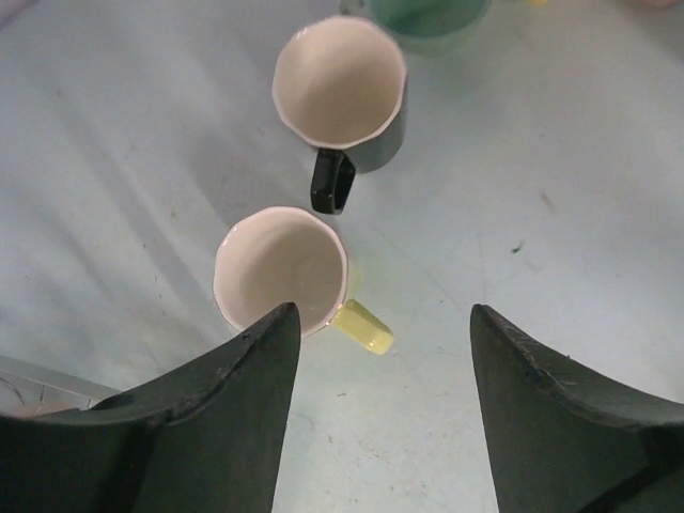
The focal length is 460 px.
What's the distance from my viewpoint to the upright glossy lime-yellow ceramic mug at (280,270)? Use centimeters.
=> 30.7 centimeters
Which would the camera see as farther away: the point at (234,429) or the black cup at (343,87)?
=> the black cup at (343,87)
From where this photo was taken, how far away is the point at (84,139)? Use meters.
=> 0.437 meters
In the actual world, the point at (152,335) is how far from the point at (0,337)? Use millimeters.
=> 142 millimeters
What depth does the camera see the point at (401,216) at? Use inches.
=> 15.0 inches
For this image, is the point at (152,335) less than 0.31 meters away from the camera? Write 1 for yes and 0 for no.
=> 0
